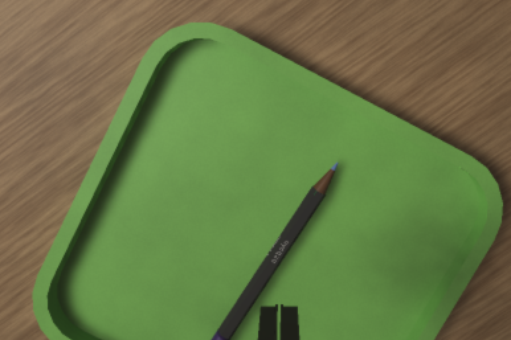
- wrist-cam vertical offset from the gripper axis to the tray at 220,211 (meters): 0.011 up
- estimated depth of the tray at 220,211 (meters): 0.188
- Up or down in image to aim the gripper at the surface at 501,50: up
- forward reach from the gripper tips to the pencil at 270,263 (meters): 0.059
